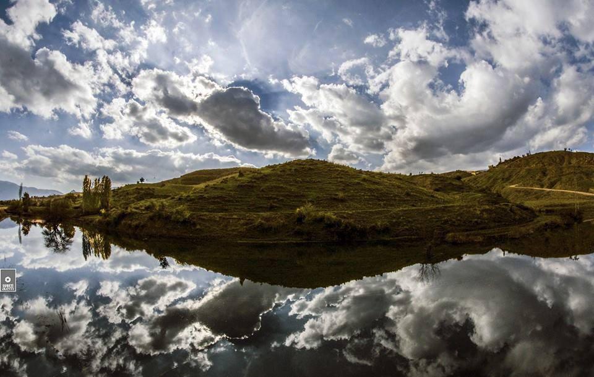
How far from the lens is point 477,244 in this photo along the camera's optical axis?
48.2 meters

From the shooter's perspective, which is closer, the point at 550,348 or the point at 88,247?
the point at 550,348

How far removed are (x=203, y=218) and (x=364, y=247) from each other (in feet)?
102

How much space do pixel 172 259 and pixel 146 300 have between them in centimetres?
1649

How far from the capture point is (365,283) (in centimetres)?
2925

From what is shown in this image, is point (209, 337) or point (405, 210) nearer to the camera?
point (209, 337)

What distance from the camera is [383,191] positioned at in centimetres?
7619

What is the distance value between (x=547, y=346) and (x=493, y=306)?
570cm

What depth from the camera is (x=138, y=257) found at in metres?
42.2

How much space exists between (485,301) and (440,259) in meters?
15.6

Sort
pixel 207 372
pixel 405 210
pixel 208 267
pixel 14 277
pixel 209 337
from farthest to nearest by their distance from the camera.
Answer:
pixel 405 210 > pixel 208 267 > pixel 14 277 > pixel 209 337 > pixel 207 372

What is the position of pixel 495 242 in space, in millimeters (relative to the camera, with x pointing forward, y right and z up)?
(49656, 32008, -8761)

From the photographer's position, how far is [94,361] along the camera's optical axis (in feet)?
50.9

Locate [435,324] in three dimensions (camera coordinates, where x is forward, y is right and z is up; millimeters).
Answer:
(20016, 9009, -8789)

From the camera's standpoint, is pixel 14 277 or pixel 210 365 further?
pixel 14 277

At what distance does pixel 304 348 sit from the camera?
17.1 meters

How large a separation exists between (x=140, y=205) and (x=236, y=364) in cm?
6576

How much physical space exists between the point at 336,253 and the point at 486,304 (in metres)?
22.5

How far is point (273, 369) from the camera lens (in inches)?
595

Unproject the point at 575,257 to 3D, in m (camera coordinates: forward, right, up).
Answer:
(40.25, 36.36, -9.04)

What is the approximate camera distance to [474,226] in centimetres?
5881

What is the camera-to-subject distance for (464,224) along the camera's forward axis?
58.8 m

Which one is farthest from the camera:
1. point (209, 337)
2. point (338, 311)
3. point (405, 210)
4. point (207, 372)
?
point (405, 210)
